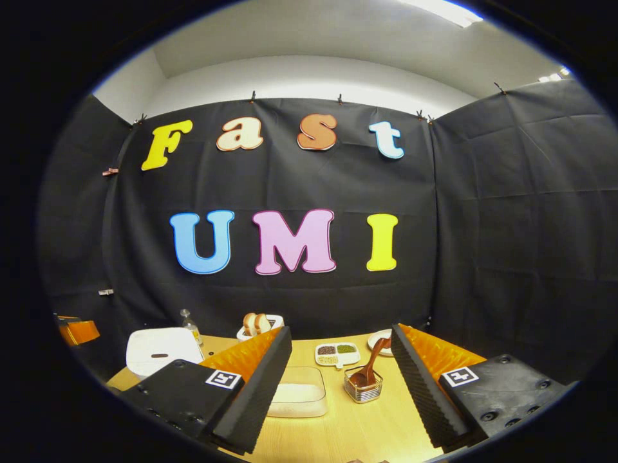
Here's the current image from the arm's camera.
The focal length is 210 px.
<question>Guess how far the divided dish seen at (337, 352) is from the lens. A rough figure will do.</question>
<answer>~24 in</answer>
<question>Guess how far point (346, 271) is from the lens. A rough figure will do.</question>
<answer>~36 in</answer>
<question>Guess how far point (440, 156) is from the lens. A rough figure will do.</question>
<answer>~38 in</answer>
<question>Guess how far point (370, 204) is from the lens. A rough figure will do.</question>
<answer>~37 in</answer>
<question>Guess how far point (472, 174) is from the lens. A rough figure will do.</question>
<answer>~30 in</answer>
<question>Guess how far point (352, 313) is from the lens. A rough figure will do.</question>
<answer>~35 in</answer>
